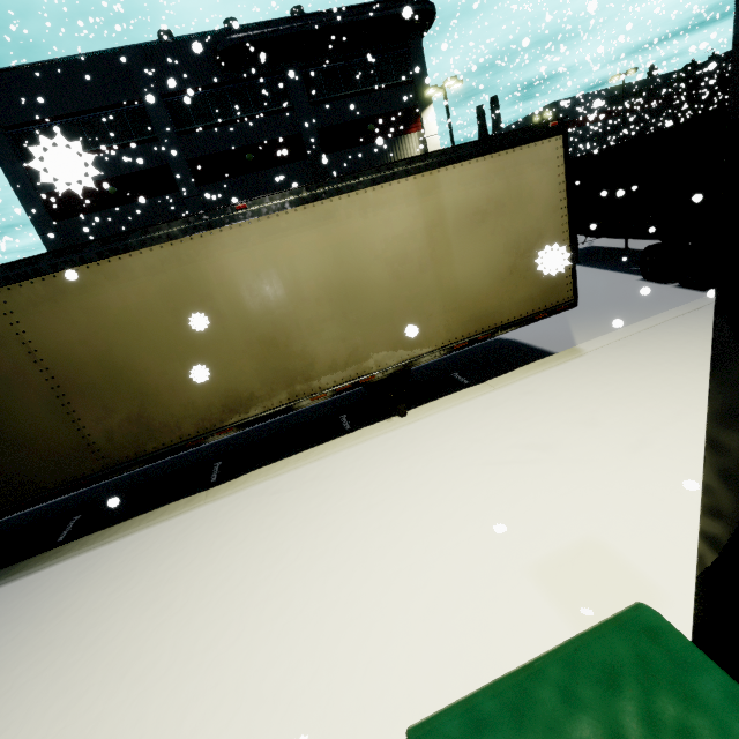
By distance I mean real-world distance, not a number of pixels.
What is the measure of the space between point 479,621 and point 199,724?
7.52ft

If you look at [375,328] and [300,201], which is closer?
[300,201]

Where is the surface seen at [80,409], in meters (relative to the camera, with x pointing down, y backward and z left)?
(0.51, -4.71, 3.69)

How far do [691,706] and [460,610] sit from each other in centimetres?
179

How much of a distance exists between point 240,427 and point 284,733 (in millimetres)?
3446

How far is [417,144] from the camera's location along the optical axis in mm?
24938

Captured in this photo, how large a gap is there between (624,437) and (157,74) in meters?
27.5

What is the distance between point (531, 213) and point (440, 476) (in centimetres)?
416

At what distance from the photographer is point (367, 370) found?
18.5ft

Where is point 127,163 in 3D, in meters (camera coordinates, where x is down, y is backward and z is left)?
(-11.72, -21.02, 13.76)

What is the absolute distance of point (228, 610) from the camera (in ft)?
12.1

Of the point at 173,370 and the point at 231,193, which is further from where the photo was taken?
the point at 231,193

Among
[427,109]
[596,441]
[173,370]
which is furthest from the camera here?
[427,109]

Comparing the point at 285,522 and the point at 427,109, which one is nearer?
the point at 285,522

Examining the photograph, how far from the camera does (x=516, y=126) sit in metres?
52.5

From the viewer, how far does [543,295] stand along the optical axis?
610 cm

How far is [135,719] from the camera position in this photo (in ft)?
9.75

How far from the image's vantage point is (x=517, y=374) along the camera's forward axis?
6.54 m

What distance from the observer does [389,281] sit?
17.5ft

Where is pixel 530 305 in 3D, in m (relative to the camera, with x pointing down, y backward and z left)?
(-1.06, -6.09, -2.65)

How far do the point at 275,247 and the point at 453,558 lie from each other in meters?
4.15

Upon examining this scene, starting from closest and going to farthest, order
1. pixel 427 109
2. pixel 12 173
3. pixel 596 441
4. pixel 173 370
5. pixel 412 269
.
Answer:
pixel 596 441, pixel 173 370, pixel 412 269, pixel 12 173, pixel 427 109

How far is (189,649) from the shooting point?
11.2 ft
